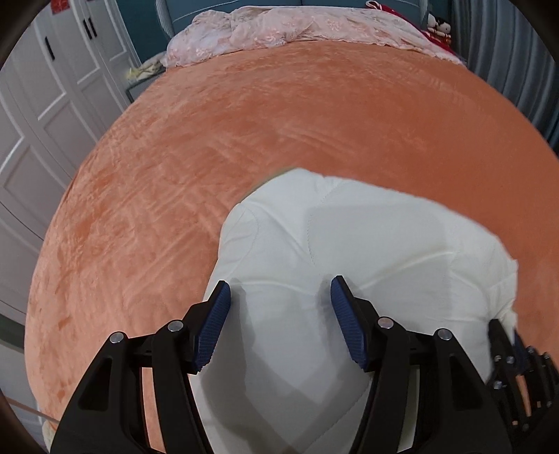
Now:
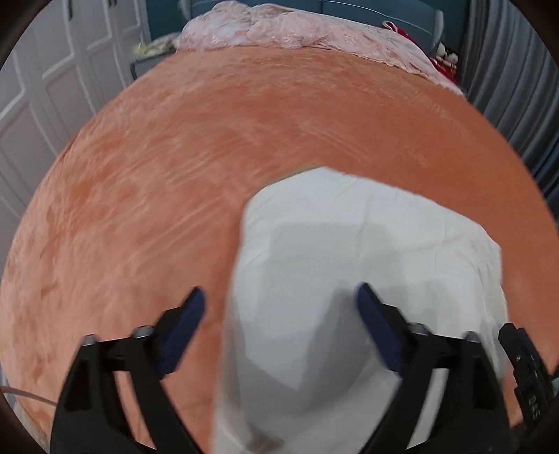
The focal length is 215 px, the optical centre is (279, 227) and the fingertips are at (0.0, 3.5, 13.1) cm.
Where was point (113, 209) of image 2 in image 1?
[109, 243]
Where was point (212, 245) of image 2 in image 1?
[190, 274]
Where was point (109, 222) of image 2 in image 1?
[107, 256]
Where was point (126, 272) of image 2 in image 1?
[123, 302]
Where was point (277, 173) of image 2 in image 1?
[251, 188]
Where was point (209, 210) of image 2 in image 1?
[189, 236]
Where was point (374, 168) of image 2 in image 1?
[360, 165]
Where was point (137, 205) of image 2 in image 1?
[129, 237]
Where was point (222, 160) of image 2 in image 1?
[200, 183]
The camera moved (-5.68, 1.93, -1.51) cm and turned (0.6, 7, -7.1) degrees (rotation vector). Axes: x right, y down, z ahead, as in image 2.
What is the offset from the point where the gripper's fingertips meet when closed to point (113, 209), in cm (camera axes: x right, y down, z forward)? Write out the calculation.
In image 1: (109, 243)
Lens distortion: too large to triangulate
Depth by eye: about 23.5 cm
Right of the camera: about -23.4 cm
Down from the camera: about -2.6 cm
Offset = (right, down, depth) - fingertips = (-23.4, -2.6, 23.5) - (0.0, 3.5, 13.1) = (-23.4, -6.1, 10.4) cm
Is that point where the fingertips would close? no
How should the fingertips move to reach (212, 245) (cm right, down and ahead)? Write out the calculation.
In image 1: (190, 274)
Lens distortion: too large to triangulate
Depth by eye: about 21.6 cm
Right of the camera: about -7.0 cm
Down from the camera: about 1.9 cm
Offset = (right, down, depth) - fingertips = (-7.0, 1.9, 21.6) - (0.0, 3.5, 13.1) = (-7.0, -1.6, 8.5) cm
Is that point where the fingertips would close? no
